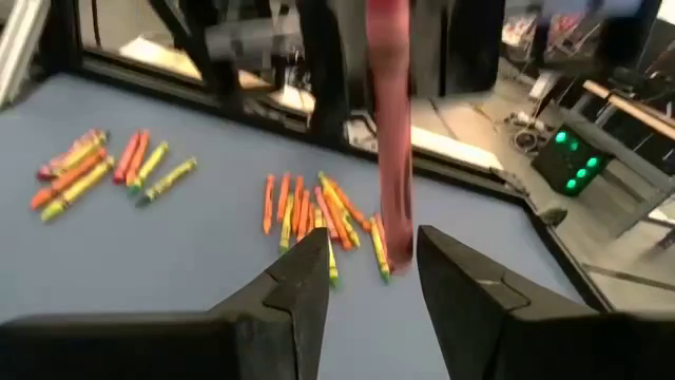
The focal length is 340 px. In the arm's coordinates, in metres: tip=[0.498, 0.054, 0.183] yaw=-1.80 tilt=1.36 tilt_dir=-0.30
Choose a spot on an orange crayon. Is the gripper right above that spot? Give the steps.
Orange crayon: pixel (287, 175)
Spot straight below the gripper: (369, 245)
Gap right in the picture ≈ -0.018 m
Gap up in the picture ≈ 0.285 m
Picture right, in the arm's axes = (cos(yaw), sin(yaw)) = (cos(-1.80), sin(-1.80)) = (-0.227, -0.974)
Picture up, in the arm's axes = (-sin(yaw), cos(yaw)) = (0.974, -0.227)
Move = gap right × picture right + gap up × picture up = -0.018 × (-0.227, -0.974) + 0.285 × (0.974, -0.227) = (0.282, -0.047) m
Target = tip + move = (0.498, 0.054) + (0.282, -0.047) = (0.780, 0.007) m
Distance to move = √(0.282² + (-0.047)²) = 0.286 m
Lined up (within 0.02 m)? 0.286 ≥ 0.02, so no
